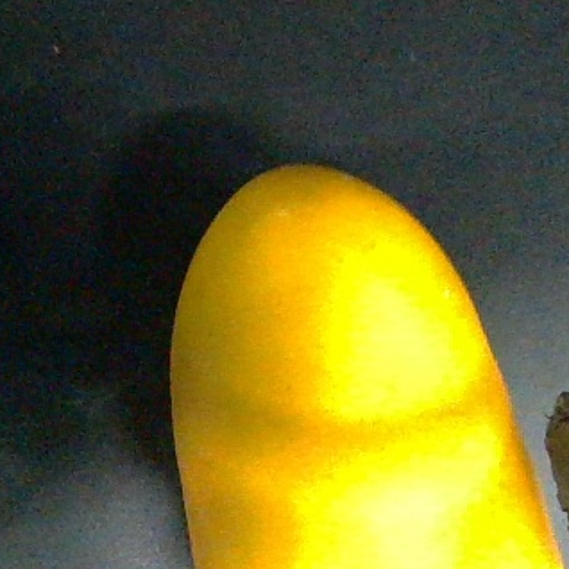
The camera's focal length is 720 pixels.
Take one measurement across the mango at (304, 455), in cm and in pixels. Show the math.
Physical span ≈ 5.1 cm
Edge pixels: (183, 489), (508, 399)
Span in pixels = √((508 - 183)² + (489 - 399)²) = 337 px
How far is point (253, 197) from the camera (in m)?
0.120
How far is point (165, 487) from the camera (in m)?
0.156
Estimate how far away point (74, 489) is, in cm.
15.4
